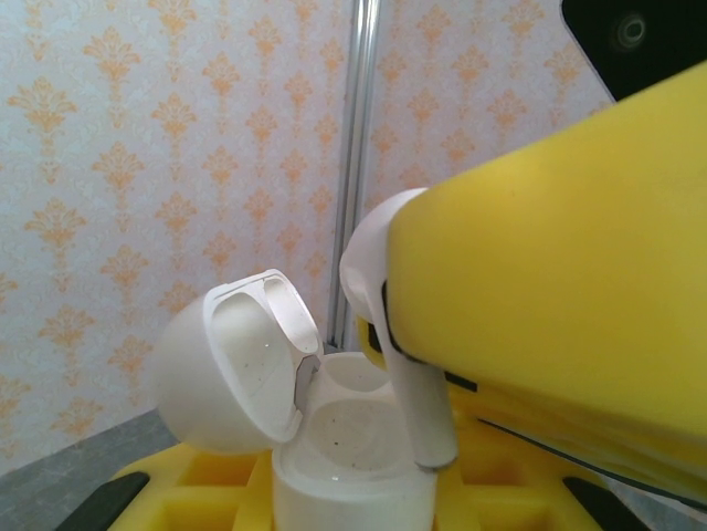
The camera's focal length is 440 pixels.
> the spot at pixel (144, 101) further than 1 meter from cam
No
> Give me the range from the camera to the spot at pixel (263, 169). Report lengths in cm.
68.1 centimeters
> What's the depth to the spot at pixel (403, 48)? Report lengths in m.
0.727 meters
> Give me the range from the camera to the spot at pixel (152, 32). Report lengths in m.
0.503 meters
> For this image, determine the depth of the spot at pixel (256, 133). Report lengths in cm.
65.4 centimeters
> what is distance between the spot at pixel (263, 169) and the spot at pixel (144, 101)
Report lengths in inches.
8.1 inches
